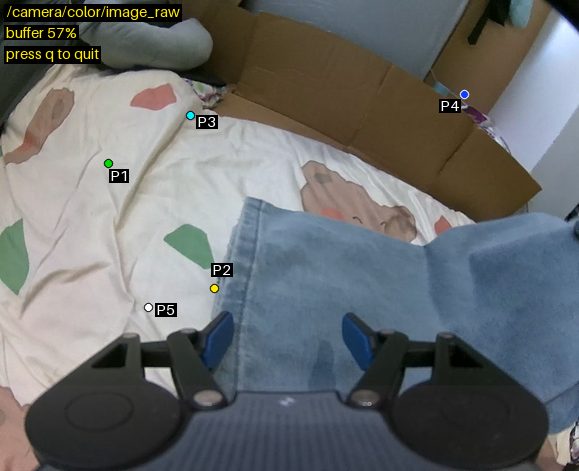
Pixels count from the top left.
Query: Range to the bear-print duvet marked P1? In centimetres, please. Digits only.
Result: 24
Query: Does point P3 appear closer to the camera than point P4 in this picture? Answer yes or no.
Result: Yes.
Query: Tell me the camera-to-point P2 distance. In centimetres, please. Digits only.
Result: 23
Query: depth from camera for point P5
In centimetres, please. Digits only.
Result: 20
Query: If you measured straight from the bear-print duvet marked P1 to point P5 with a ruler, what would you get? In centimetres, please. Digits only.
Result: 18
